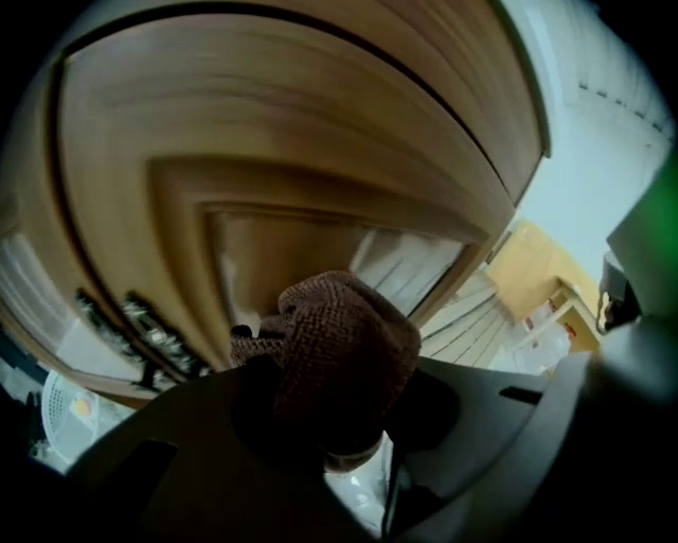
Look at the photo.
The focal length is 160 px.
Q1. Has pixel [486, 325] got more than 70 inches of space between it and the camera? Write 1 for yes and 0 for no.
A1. 0

